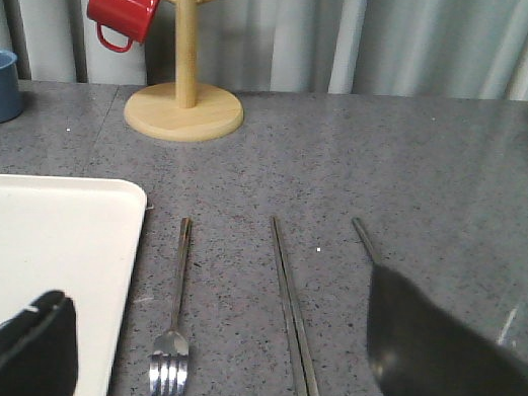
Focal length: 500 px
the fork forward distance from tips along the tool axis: 17.0 cm
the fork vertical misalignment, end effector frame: Down: 15.2 cm
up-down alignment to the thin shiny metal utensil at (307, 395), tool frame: Down: 16.1 cm
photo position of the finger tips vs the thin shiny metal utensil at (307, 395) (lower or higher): Higher
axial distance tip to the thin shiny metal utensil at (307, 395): 14.9 cm
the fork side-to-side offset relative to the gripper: Left: 3.5 cm
